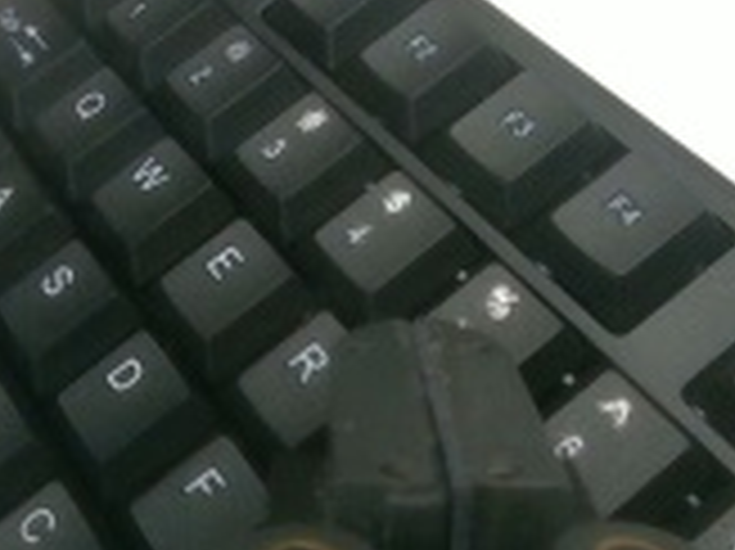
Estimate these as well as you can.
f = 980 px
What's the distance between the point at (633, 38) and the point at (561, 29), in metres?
approximately 0.012 m
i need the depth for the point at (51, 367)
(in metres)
approximately 0.124 m
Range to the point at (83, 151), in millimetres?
approximately 140 mm
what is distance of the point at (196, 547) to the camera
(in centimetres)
approximately 10.8 cm
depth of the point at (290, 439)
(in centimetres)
approximately 11.2 cm
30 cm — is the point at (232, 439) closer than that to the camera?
yes
